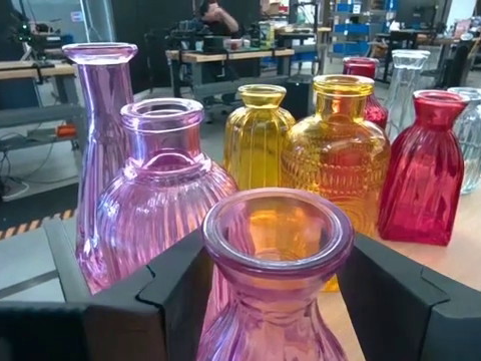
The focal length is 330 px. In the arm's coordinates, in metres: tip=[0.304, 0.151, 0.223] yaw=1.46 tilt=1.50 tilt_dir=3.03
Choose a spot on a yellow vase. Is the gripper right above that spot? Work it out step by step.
Yellow vase: pixel (337, 149)
Going straight down, the gripper lands at: (278, 240)
Gap right in the picture: about 0.038 m
Gap up in the picture: about 0.080 m
Picture right, in the arm's axes = (cos(yaw), sin(yaw)) = (cos(1.46), sin(1.46)) = (0.111, 0.994)
Picture up, in the arm's axes = (-sin(yaw), cos(yaw)) = (-0.994, 0.111)
Move = gap right * picture right + gap up * picture up = 0.038 * (0.111, 0.994) + 0.080 * (-0.994, 0.111) = (-0.075, 0.047) m
New position = tip + move = (0.304, 0.151) + (-0.075, 0.047) = (0.229, 0.198) m
Length of the move = sqrt((-0.075)^2 + 0.047^2) = 0.089 m
Lined up (within 0.02 m)? 0.089 >= 0.02, so no
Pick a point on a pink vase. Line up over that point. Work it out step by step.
Pink vase: pixel (270, 327)
Going straight down, the gripper lands at: (278, 240)
Gap right in the picture: about -0.004 m
Gap up in the picture: about -0.033 m
Picture right, in the arm's axes = (cos(yaw), sin(yaw)) = (cos(1.46), sin(1.46)) = (0.111, 0.994)
Picture up, in the arm's axes = (-sin(yaw), cos(yaw)) = (-0.994, 0.111)
Move = gap right * picture right + gap up * picture up = -0.004 * (0.111, 0.994) + (-0.033) * (-0.994, 0.111) = (0.032, -0.008) m
New position = tip + move = (0.304, 0.151) + (0.032, -0.008) = (0.336, 0.143) m
Length of the move = sqrt(0.032^2 + (-0.008)^2) = 0.033 m
Lined up already (within 0.02 m)? 0.033 >= 0.02, so no
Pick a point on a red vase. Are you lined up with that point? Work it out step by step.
Red vase: pixel (421, 191)
Going straight down, the gripper lands at: (278, 240)
Gap right in the picture: about 0.118 m
Gap up in the picture: about 0.126 m
Picture right, in the arm's axes = (cos(yaw), sin(yaw)) = (cos(1.46), sin(1.46)) = (0.111, 0.994)
Picture up, in the arm's axes = (-sin(yaw), cos(yaw)) = (-0.994, 0.111)
Move = gap right * picture right + gap up * picture up = 0.118 * (0.111, 0.994) + 0.126 * (-0.994, 0.111) = (-0.112, 0.131) m
New position = tip + move = (0.304, 0.151) + (-0.112, 0.131) = (0.192, 0.282) m
Length of the move = sqrt((-0.112)^2 + 0.131^2) = 0.172 m
Lined up (within 0.02 m)? 0.172 >= 0.02, so no
